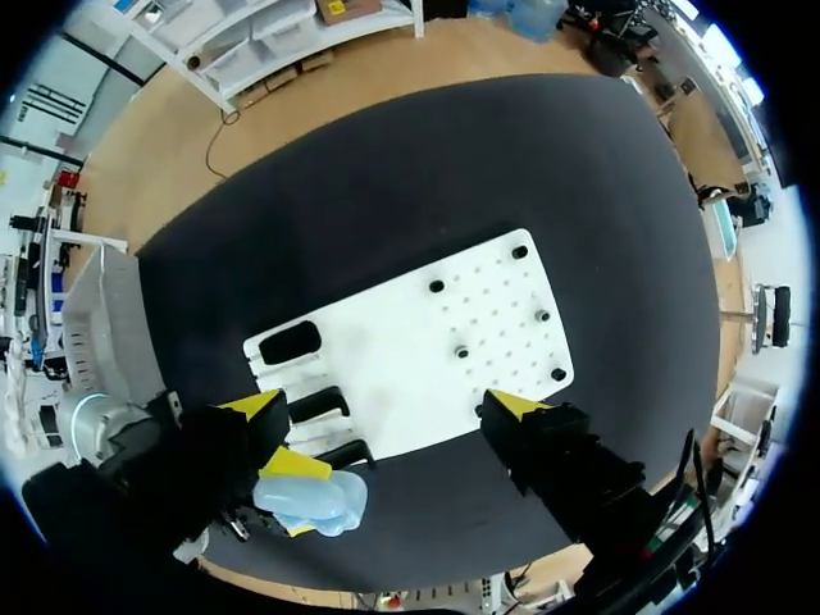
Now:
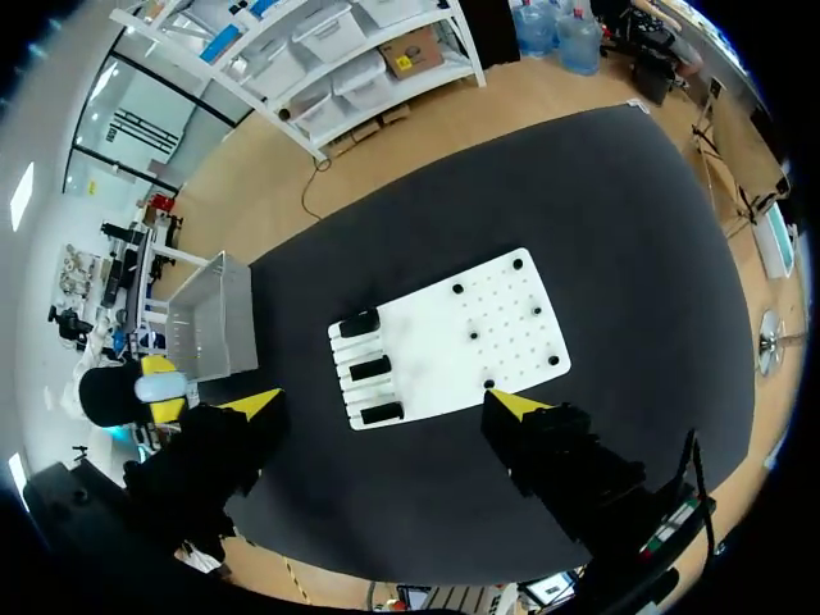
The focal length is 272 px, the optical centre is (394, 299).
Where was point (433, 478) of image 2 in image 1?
[416, 510]
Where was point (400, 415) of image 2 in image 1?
[366, 456]
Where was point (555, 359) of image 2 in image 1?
[560, 373]
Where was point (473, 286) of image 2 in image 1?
[456, 281]
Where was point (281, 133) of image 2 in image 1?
[189, 86]
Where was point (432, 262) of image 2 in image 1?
[392, 243]
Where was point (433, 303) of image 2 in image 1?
[400, 305]
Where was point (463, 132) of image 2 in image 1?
[392, 82]
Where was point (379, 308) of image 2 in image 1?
[320, 312]
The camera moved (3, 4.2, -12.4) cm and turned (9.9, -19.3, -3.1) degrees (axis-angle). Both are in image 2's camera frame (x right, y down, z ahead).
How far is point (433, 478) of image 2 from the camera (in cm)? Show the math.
Same point in image 1: (416, 510)
Lens distortion: too large to triangulate
Depth by eye ~ 29.9 cm
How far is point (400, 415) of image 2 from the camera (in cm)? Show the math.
Same point in image 1: (366, 456)
Lens distortion: too large to triangulate
Depth by eye ~ 31.3 cm
